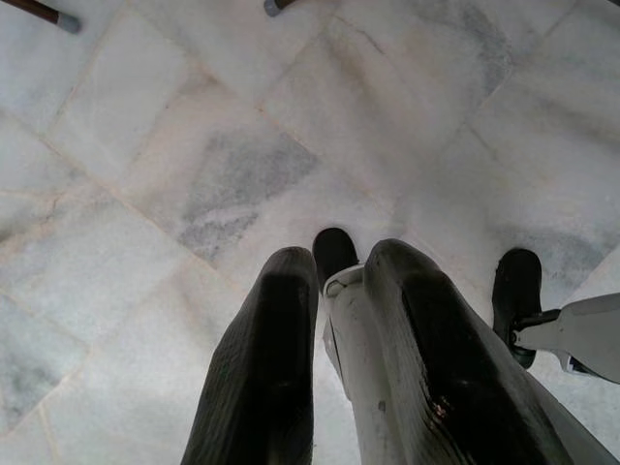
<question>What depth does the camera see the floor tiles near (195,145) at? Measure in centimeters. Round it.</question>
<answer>63 cm</answer>
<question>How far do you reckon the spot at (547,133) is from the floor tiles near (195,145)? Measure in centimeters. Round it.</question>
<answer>57 cm</answer>
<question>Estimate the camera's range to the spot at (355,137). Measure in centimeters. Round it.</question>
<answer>63 cm</answer>
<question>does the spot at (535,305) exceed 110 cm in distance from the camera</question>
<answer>Nope</answer>
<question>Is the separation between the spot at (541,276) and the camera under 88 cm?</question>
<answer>Yep</answer>
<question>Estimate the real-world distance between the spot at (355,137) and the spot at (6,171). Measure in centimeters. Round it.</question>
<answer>57 cm</answer>
